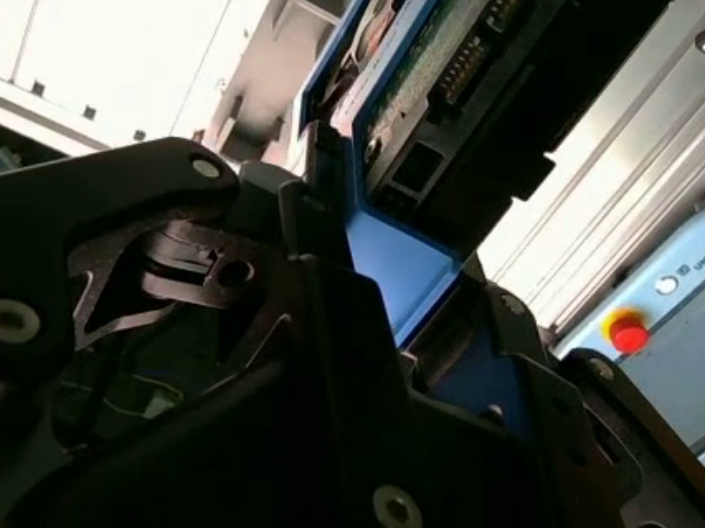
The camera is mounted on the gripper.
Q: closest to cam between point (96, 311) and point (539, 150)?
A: Point (96, 311).
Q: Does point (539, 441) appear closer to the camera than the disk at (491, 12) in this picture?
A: Yes.
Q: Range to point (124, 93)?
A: About 472 mm.
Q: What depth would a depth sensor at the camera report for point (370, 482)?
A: About 69 mm.
